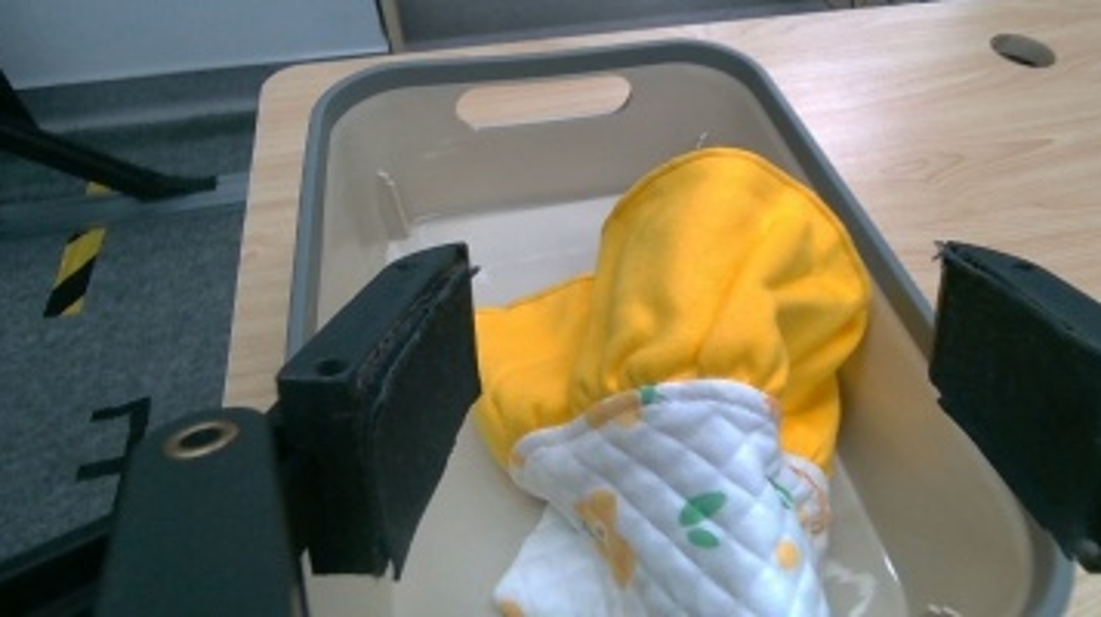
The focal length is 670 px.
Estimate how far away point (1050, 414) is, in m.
0.08
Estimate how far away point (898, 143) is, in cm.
42.6
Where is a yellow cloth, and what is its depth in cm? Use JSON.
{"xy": [723, 294], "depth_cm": 18.7}
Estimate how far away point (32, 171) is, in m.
1.22
